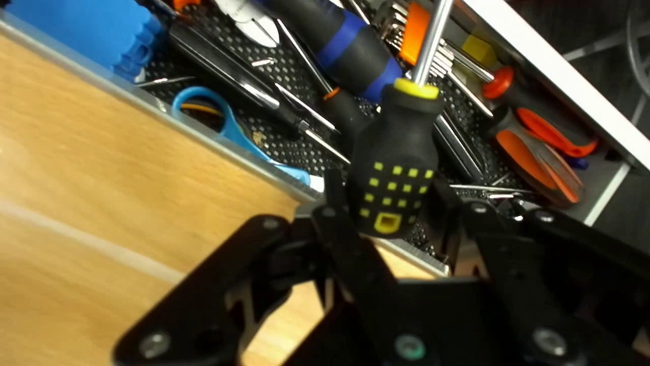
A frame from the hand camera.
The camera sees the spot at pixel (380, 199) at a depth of 14.4 cm.
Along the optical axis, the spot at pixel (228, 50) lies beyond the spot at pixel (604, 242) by 17.8 cm.
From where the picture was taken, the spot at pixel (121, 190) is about 14.9 cm away.
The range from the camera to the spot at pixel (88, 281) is 15.1 cm.
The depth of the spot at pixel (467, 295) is 8.8 cm.
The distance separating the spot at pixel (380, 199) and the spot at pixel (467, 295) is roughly 6.1 cm.
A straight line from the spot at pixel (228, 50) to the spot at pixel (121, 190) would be 17.0 cm long.
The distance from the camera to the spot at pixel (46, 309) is 15.0 cm.
